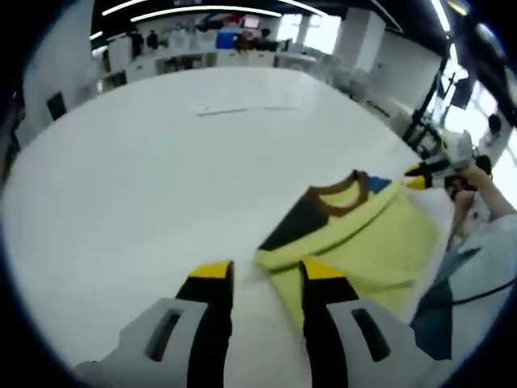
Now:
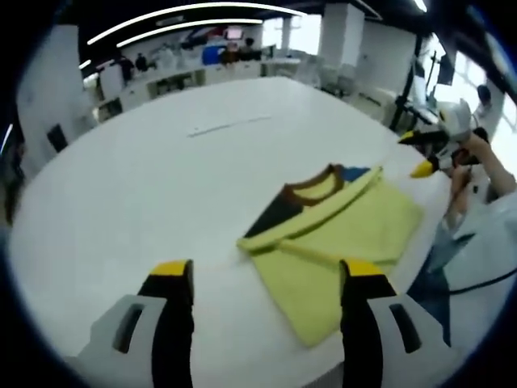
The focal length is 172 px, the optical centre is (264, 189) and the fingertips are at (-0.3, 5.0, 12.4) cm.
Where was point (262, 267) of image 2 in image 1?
[282, 286]
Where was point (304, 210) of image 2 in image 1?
[330, 221]
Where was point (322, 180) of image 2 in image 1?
[347, 187]
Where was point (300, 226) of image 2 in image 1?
[327, 241]
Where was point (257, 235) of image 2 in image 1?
[280, 247]
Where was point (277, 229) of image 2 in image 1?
[302, 241]
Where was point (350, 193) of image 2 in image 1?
[376, 207]
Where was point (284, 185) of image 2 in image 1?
[309, 187]
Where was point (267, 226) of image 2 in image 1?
[291, 236]
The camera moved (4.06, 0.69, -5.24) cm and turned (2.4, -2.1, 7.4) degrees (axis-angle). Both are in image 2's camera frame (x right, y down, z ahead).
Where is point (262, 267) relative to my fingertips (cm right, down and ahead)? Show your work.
Same point in image 1: (282, 286)
Lens distortion: too large to triangulate
Estimated depth ≈ 20.8 cm
Right of the camera ≈ -0.4 cm
Down from the camera ≈ 10.1 cm
From the fingertips = (right, down, depth) - fingertips = (-0.4, 10.1, 20.8) - (-0.3, 5.0, 12.4) = (-0.1, 5.1, 8.4) cm
Between the fingers? no
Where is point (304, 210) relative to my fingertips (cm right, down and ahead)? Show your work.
Same point in image 1: (330, 221)
Lens distortion: too large to triangulate
Estimated depth ≈ 27.5 cm
Right of the camera = (x - centre x) × depth / focal length = (304 - 264) × 27.5 / 172 = 6.4 cm
Down from the camera = (y - centre y) × depth / focal length = (210 - 189) × 27.5 / 172 = 3.4 cm
From the fingertips = (right, down, depth) - fingertips = (6.4, 3.4, 27.5) - (-0.3, 5.0, 12.4) = (6.7, -1.6, 15.1) cm
Between the fingers? no
